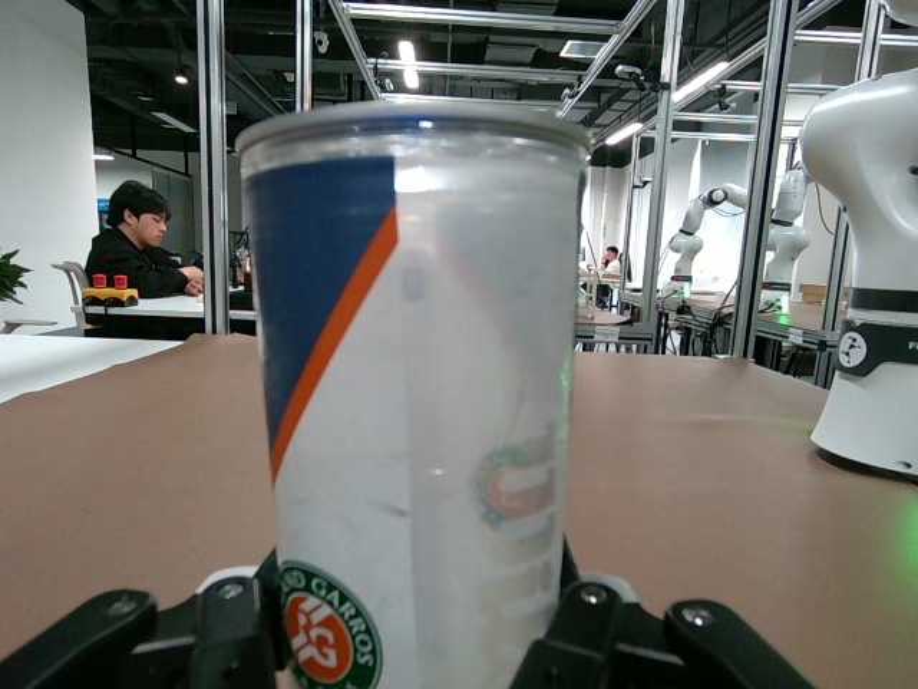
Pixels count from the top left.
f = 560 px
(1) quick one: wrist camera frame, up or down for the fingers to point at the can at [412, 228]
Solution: Up
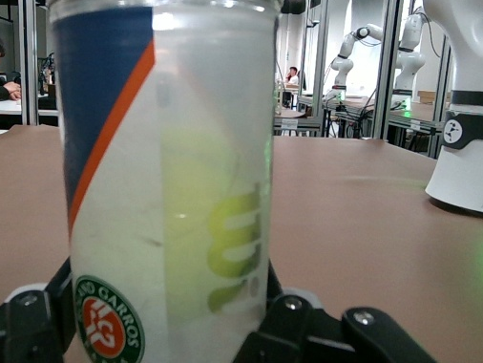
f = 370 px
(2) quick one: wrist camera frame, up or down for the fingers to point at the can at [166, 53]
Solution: Up
